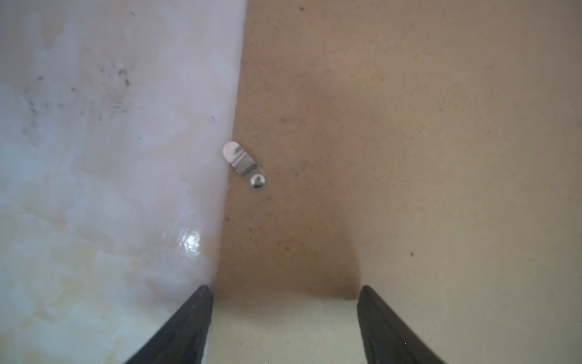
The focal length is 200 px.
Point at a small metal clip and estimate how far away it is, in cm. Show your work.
Location: (243, 163)
Opposite edges: (225, 144), (264, 186)
Span in the image = √((264 - 225)² + (186 - 144)²) = 57 px
Physical span ≈ 2.3 cm
Depth = focal length · physical span / span in the image = 200 · 2.3 / 57 = 8.1 cm
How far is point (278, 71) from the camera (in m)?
0.08
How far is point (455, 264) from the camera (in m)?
0.10
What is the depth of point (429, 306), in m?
0.11
